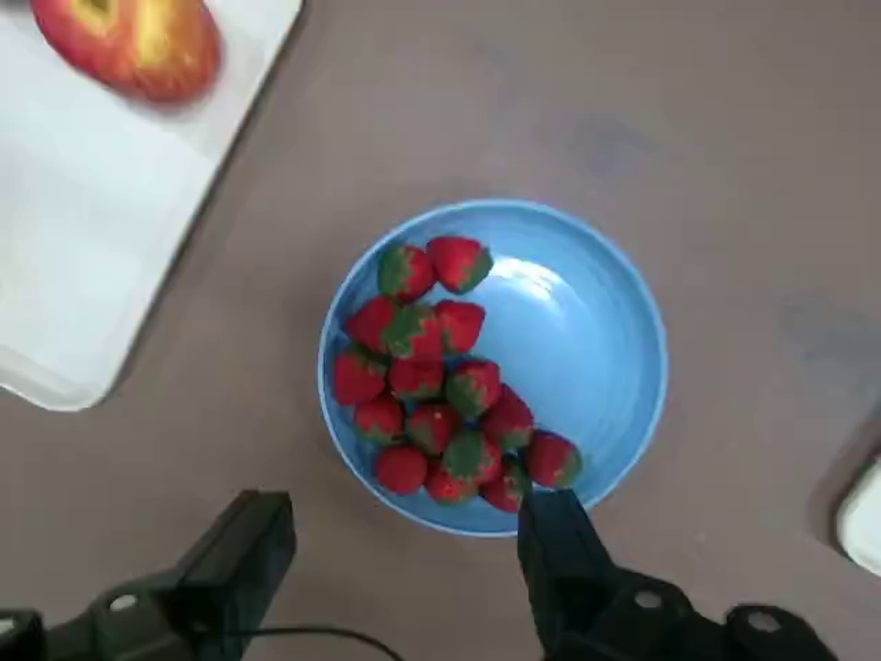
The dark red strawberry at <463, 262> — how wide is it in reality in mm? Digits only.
29
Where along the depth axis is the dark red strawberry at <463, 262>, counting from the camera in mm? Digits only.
284
